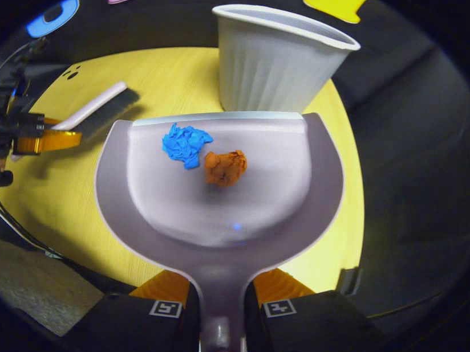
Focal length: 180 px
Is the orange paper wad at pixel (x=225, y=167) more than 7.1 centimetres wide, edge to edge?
No.
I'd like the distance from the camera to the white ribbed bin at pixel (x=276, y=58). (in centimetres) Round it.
The camera is 17 centimetres from the white ribbed bin at pixel (x=276, y=58).
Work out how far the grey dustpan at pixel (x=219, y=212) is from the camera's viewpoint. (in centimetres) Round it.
It's roughly 16 centimetres from the lens.
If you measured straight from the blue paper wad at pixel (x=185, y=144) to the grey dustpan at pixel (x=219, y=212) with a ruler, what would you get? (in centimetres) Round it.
Somewhere around 8 centimetres.
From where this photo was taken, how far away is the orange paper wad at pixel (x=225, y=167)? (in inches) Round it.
I'd estimate 7 inches.
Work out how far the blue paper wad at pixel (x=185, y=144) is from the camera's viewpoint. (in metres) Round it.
Estimated at 0.17 metres.
